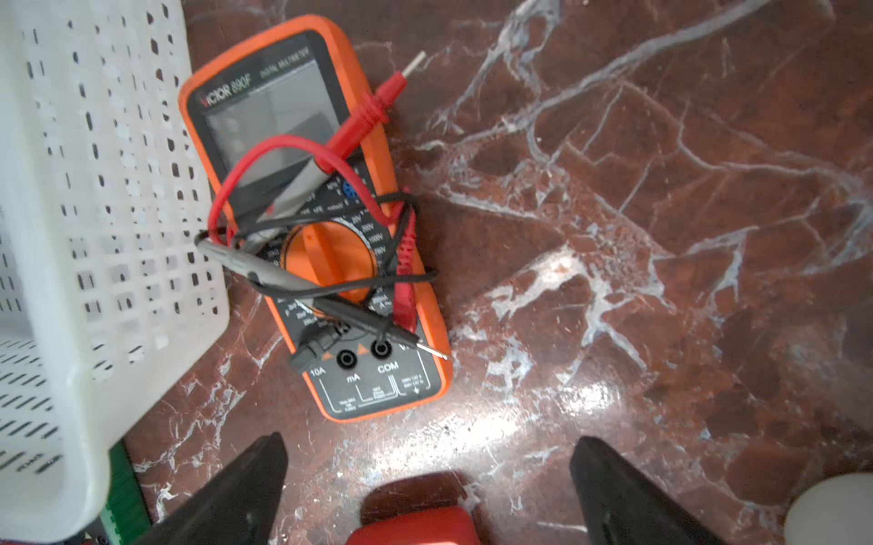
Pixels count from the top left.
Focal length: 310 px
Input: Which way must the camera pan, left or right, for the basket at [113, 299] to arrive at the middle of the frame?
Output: left
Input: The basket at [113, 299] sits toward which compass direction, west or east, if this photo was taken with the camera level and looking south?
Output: east
